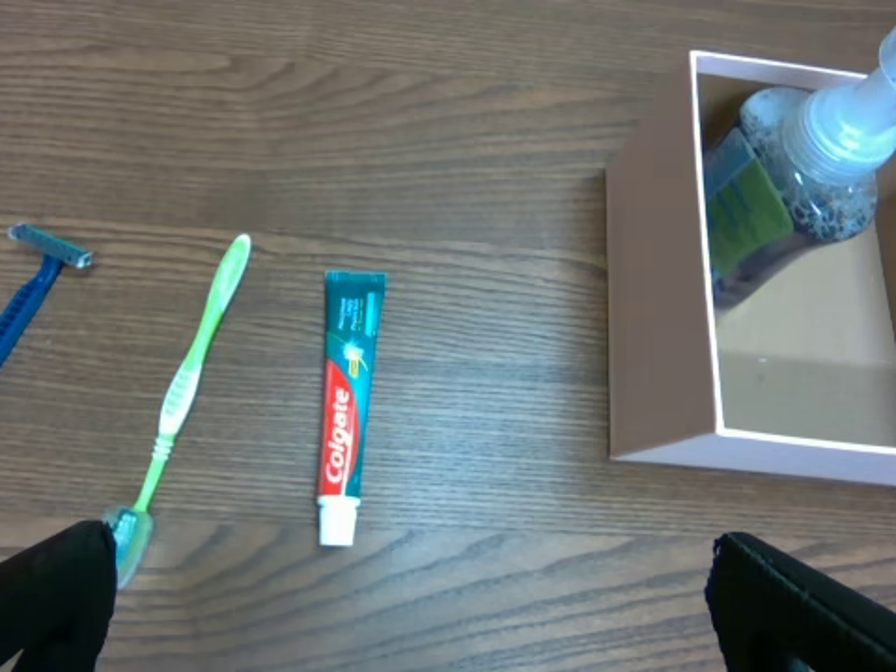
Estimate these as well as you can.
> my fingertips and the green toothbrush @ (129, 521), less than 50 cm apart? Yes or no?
Yes.
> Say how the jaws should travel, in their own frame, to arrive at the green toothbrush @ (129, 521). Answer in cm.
13.8 cm left; 13.6 cm down; 15.1 cm forward.
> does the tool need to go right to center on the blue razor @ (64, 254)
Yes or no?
No.
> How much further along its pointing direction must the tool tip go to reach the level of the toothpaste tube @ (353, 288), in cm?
24.2 cm.
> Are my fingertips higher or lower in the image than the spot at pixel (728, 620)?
Higher.
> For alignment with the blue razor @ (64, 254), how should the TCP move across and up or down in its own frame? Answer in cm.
18.7 cm left; 2.9 cm down.
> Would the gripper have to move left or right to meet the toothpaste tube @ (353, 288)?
Left.
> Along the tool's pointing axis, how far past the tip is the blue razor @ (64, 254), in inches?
9.3 in.
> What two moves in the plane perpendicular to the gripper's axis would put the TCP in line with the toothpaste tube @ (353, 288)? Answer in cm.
3.4 cm left; 5.1 cm down.
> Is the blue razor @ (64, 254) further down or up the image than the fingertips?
Up.
